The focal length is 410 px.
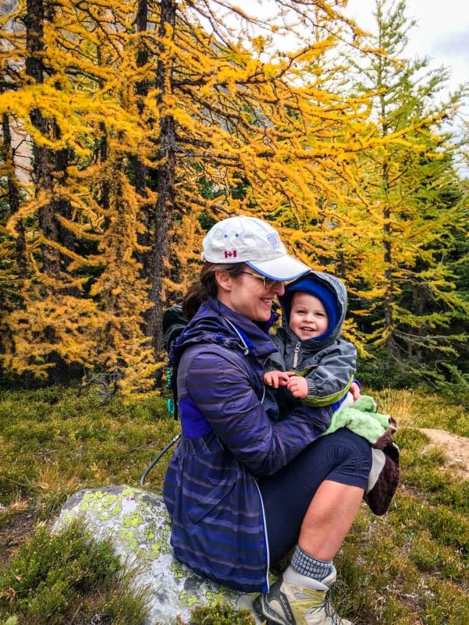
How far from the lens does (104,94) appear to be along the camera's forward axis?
7281 mm

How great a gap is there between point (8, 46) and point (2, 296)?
5087 millimetres

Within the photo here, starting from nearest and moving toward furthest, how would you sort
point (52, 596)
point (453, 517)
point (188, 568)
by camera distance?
point (52, 596)
point (188, 568)
point (453, 517)

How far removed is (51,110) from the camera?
209 inches

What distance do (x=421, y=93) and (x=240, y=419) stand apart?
13533 millimetres

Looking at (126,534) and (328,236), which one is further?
(328,236)

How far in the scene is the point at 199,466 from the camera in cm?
208

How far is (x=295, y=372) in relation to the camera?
7.80 ft

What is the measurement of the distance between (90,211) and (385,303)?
976cm

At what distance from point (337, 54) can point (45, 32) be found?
32.5 ft

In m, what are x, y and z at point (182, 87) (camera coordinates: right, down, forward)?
(-0.95, -4.10, 7.43)

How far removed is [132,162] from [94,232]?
2720mm

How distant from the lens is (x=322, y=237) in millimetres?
7113

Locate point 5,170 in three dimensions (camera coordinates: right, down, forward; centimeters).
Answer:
(-462, -287, 823)

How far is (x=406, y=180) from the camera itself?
41.8 feet

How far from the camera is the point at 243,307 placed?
2287mm

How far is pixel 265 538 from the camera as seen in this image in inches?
80.3

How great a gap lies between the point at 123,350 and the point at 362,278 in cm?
1177

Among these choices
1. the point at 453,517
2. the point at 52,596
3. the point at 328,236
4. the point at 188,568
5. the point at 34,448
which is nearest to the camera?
the point at 52,596

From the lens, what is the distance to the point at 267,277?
7.37ft

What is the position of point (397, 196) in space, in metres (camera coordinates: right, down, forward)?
(4.84, -3.44, 12.12)

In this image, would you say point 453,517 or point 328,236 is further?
point 328,236

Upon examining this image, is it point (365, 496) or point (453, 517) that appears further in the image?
point (453, 517)
